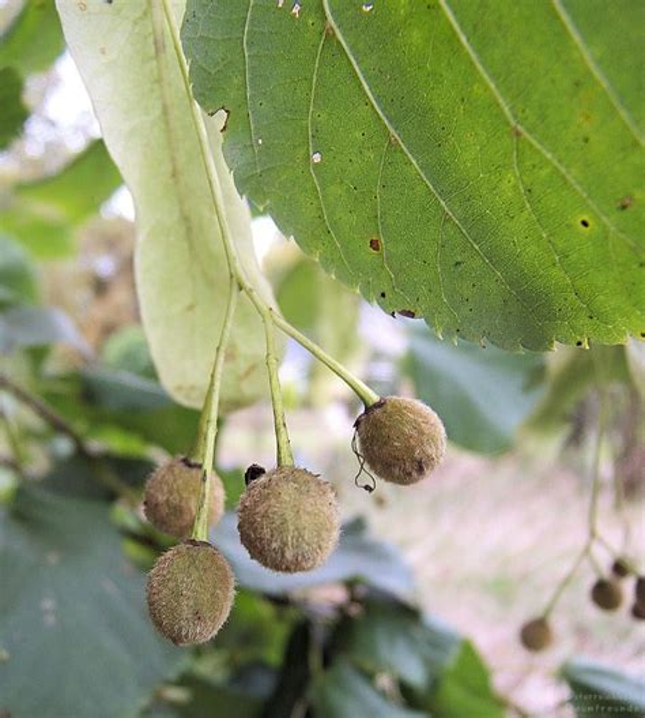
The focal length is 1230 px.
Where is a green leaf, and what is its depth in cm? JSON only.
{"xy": [335, 570], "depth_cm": 19.9}
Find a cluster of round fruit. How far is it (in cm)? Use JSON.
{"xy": [270, 517], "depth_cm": 10.4}
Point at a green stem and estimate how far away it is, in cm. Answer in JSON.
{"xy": [211, 418], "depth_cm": 11.0}
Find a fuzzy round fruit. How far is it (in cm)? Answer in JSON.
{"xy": [289, 519], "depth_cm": 10.3}
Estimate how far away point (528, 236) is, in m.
0.10
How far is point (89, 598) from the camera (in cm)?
17.7
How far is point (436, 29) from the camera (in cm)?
9.8
